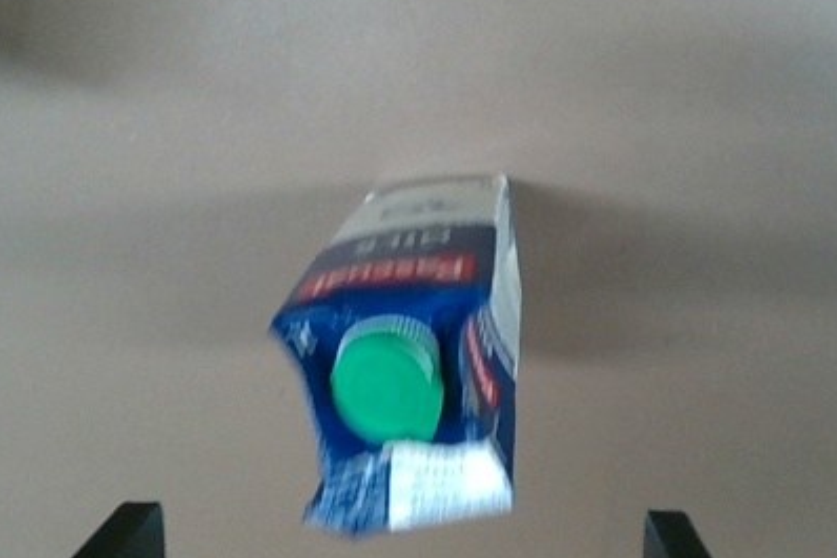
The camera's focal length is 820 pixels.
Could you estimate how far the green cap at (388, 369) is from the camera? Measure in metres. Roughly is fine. 0.23 m.
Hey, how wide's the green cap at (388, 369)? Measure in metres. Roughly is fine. 0.03 m.
